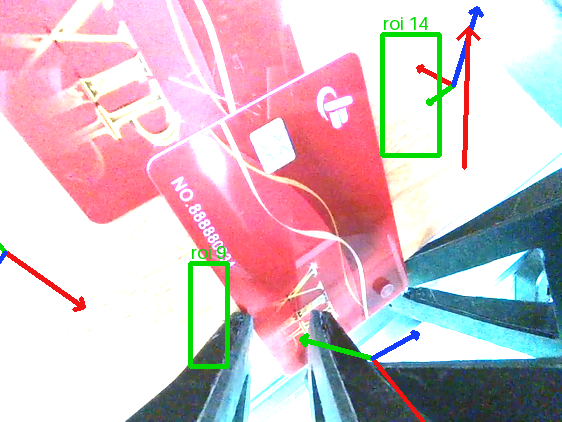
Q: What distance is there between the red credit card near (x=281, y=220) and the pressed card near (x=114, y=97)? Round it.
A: I'd say 5cm.
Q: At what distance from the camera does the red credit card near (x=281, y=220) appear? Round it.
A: Around 9cm.
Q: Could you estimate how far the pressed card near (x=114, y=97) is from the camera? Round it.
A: Its depth is about 6cm.
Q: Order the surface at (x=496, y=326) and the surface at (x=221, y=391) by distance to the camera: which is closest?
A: Should be the surface at (x=221, y=391).
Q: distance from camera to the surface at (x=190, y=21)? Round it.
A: The depth is 6cm.
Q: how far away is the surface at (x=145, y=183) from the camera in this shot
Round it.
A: Roughly 7cm from the viewpoint.
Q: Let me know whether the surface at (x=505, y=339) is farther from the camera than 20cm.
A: nope
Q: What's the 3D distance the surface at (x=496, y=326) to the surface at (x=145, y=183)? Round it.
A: My estimate is 12cm.
